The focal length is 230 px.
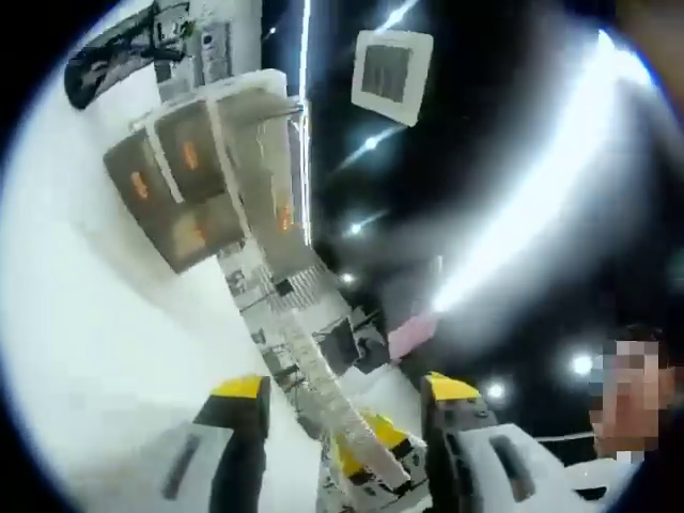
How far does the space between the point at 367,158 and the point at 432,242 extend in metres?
1.44

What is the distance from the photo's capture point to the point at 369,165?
286.0 centimetres

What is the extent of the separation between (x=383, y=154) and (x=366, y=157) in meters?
0.33

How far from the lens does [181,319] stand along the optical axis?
24.1 cm

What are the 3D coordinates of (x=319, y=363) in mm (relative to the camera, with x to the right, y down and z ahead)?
(-15, 52, 118)

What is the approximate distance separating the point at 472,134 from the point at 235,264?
159.86 inches

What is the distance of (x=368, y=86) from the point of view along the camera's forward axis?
5.478 ft

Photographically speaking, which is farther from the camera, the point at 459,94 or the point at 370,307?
the point at 370,307

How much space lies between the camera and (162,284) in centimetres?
22.8

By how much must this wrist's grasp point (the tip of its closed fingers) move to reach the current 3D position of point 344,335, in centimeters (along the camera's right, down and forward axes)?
(-0.5, 23.2, 84.4)

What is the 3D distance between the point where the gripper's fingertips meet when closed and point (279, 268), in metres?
0.18

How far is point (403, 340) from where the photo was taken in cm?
114.0

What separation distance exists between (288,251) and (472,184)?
2.25 meters

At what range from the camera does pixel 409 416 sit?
4.02m

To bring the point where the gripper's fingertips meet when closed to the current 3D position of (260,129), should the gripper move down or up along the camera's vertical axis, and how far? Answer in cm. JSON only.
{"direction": "up", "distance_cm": 15.2}

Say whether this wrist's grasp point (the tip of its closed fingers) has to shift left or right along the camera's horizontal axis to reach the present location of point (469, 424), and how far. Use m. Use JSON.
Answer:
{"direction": "right", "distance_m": 0.048}

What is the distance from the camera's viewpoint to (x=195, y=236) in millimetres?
269

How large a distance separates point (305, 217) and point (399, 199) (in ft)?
9.71

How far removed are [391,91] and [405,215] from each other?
1620 mm

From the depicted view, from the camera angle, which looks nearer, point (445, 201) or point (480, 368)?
point (445, 201)

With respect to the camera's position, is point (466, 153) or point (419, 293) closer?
point (419, 293)

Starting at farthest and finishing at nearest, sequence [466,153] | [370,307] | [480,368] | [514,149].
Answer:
[370,307] > [480,368] > [466,153] > [514,149]

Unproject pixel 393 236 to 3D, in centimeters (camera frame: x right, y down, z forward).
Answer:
(69.1, -49.8, 320.3)

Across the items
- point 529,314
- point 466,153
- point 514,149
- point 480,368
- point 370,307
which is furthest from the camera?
point 370,307

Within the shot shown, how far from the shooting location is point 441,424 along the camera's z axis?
6.4 centimetres

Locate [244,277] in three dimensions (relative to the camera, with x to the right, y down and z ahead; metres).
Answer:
(-2.069, 0.127, 4.247)

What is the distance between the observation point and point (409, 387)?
14.381ft
